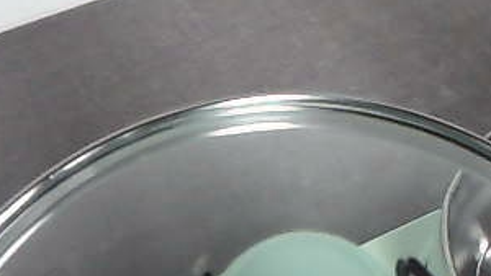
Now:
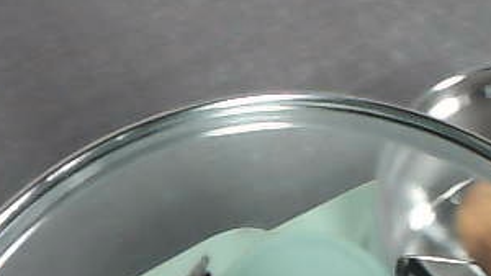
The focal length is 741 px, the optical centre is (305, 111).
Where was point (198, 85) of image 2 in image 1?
hidden
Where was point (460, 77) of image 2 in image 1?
out of view
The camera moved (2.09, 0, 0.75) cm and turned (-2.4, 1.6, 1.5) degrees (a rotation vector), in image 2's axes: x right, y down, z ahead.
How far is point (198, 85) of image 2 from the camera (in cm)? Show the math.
In image 1: hidden, so can't triangulate
Depth ~ 51.8 cm
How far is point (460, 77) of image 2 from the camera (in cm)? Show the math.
In image 1: out of view, so can't triangulate
Depth ~ 34.5 cm
